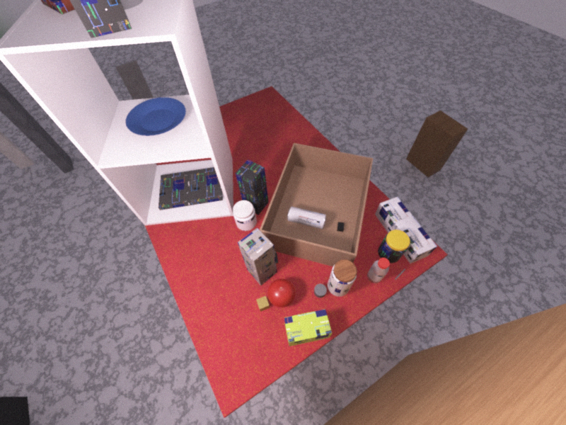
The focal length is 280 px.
- How much distance separates the camera from pixel <124, 219>, in centimetres? Tell me briefly.
- I'd say 215.2 cm.
- ok so the book at pixel <189, 188> and the box at pixel <407, 224>, which one is further away from the camera in this shot
Tell me briefly.
- That would be the book.
- Can you estimate how far the box at pixel <407, 224> is from the plate at pixel <156, 116>, in centimetres? Tell me briefly.
- Around 87.2 cm.
- Guess how far pixel <228, 349> is from the lens. Answer in centimetres. Tell me briefly.
- The depth is 79.4 cm.
- How far into the scene is the plate at pixel <156, 116>, counting from the camera, in centimetres? Tell me briefly.
- That's 86.1 cm.
